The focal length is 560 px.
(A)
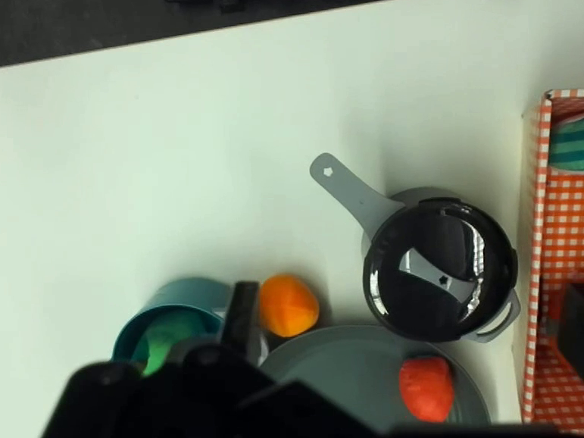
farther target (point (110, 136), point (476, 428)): point (110, 136)
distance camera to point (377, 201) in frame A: 16.9 inches
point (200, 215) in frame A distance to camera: 20.2 inches
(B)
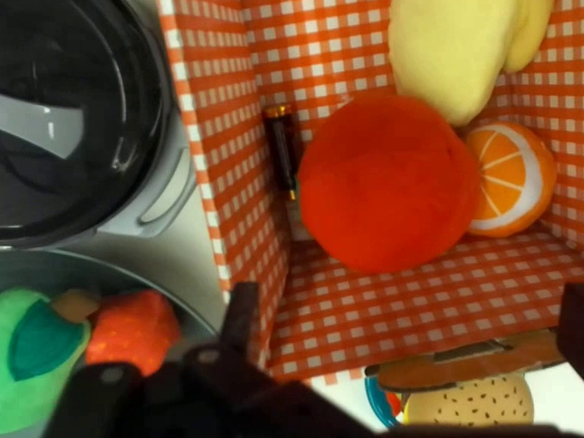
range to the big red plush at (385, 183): 8.9 inches
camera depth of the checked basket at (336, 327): 9.9 inches
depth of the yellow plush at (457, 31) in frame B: 9.3 inches
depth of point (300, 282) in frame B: 11.0 inches
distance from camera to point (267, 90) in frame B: 11.3 inches
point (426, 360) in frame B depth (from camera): 8.8 inches
